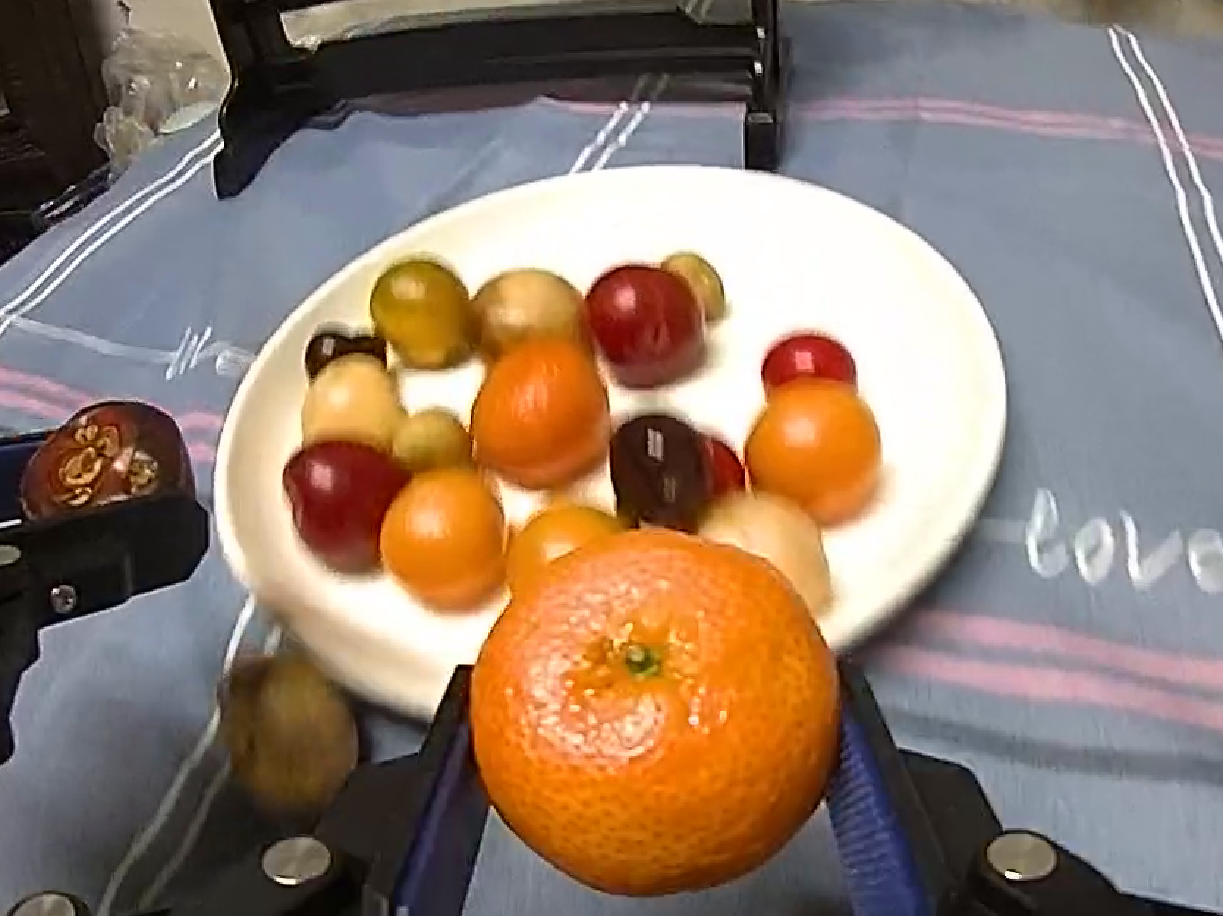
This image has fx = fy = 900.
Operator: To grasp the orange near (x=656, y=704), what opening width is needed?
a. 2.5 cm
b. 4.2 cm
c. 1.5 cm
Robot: b.
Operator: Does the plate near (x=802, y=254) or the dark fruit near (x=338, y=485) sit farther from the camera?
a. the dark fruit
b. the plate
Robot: b.
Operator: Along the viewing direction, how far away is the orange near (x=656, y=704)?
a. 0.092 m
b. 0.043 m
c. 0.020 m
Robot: a.
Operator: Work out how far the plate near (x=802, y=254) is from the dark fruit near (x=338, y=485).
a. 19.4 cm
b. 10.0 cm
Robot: a.
